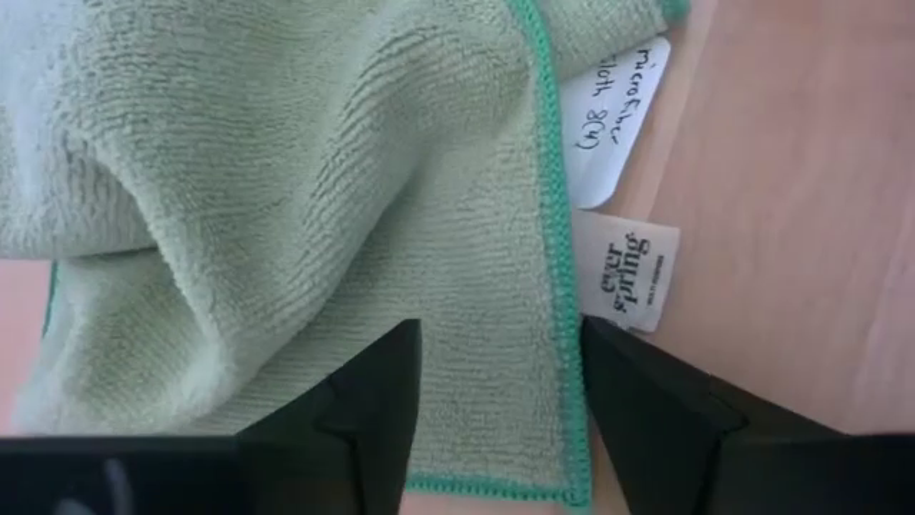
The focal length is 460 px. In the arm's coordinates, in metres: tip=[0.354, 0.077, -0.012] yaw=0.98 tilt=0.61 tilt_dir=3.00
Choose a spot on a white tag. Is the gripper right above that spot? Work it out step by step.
White tag: pixel (608, 95)
Going straight down, the gripper lands at: (504, 342)
Gap right in the image ≈ 0.027 m
Gap up in the image ≈ 0.055 m
Image right, in the arm's axes = (cos(yaw), sin(yaw)) = (cos(0.98), sin(0.98)) = (0.557, 0.830)
Image up, in the arm's axes = (-sin(yaw), cos(yaw)) = (-0.830, 0.557)
Move = gap right × image right + gap up × image up = 0.027 × (0.557, 0.830) + 0.055 × (-0.830, 0.557) = (-0.031, 0.053) m
New position = tip + move = (0.354, 0.077) + (-0.031, 0.053) = (0.323, 0.130) m
Distance to move = √((-0.031)² + 0.053²) = 0.061 m
Lined up (within 0.02 m)? 0.061 ≥ 0.02, so no
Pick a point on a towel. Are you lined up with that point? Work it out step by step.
Towel: pixel (283, 186)
Going straight down, the gripper lands at: (504, 342)
Gap right in the image ≈ -0.054 m
Gap up in the image ≈ 0.040 m
Image right, in the arm's axes = (cos(yaw), sin(yaw)) = (cos(0.98), sin(0.98)) = (0.557, 0.830)
Image up, in the arm's axes = (-sin(yaw), cos(yaw)) = (-0.830, 0.557)
Move = gap right × image right + gap up × image up = -0.054 × (0.557, 0.830) + 0.040 × (-0.830, 0.557) = (-0.063, -0.023) m
New position = tip + move = (0.354, 0.077) + (-0.063, -0.023) = (0.291, 0.054) m
Distance to move = √((-0.063)² + (-0.023)²) = 0.067 m
Lined up (within 0.02 m)? 0.067 ≥ 0.02, so no
